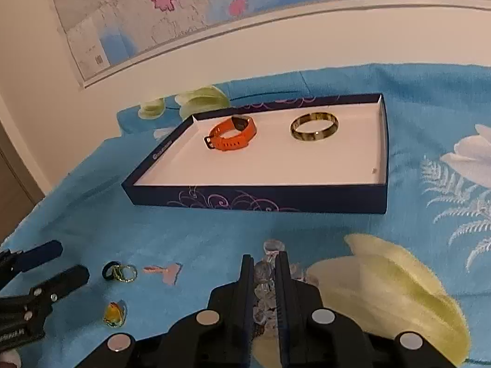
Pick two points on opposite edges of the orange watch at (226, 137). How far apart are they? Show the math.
True size ~ 7.1 cm
Opposite edges: (208, 147), (254, 123)
Size in pixels = sqrt((254 - 208)**2 + (147 - 123)**2) = 52 px
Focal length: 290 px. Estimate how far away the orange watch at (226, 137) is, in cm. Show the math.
Distance = focal length * true size / size in pixels = 290 * 7.1 / 52 = 39.6 cm
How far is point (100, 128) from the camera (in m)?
0.716
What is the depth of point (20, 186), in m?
1.000
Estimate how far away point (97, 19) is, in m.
0.479
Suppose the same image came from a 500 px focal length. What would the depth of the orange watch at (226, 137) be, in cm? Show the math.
Distance = focal length * true size / size in pixels = 500 * 7.1 / 52 = 68.3 cm
